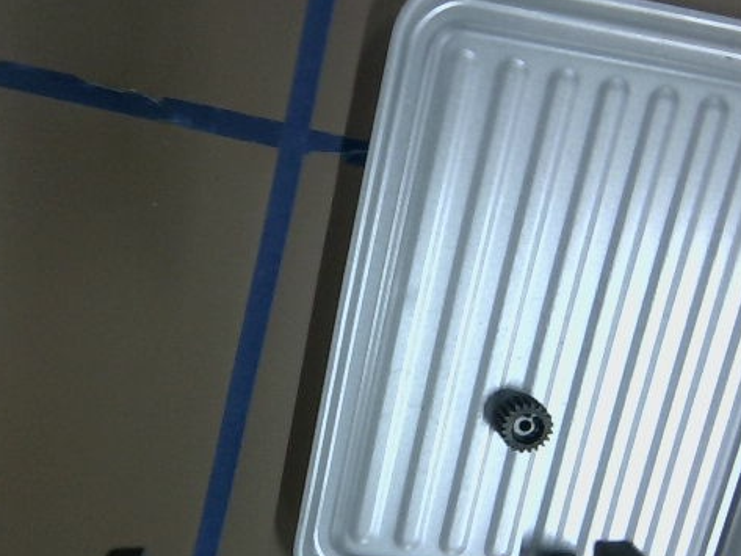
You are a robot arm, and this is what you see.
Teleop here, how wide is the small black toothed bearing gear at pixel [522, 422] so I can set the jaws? 2.4 centimetres
